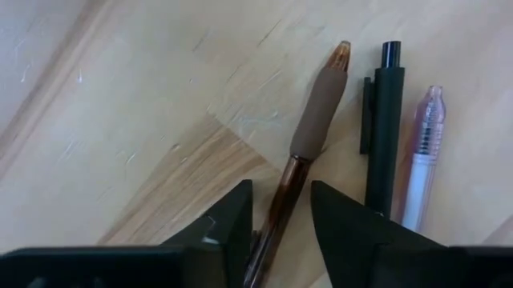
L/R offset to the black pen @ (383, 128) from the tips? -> Right by 32 millimetres.
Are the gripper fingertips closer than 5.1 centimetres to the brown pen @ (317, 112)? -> Yep.
